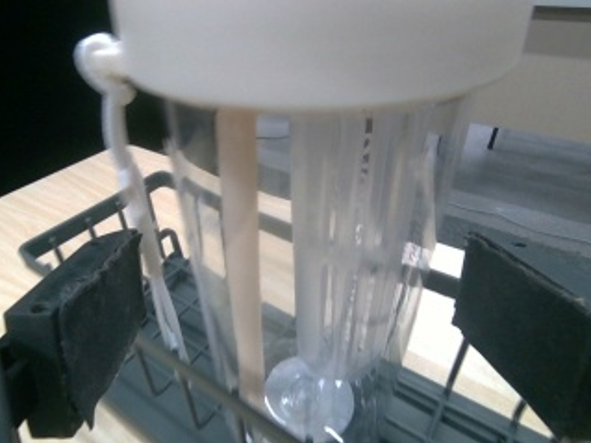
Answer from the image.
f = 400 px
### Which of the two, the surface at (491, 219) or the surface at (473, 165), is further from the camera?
the surface at (473, 165)

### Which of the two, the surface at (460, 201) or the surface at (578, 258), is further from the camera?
the surface at (460, 201)

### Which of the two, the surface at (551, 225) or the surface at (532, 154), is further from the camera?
the surface at (532, 154)

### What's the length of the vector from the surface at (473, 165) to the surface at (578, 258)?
0.63m

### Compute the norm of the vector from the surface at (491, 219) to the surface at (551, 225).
0.20m

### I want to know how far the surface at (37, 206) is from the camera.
0.39m

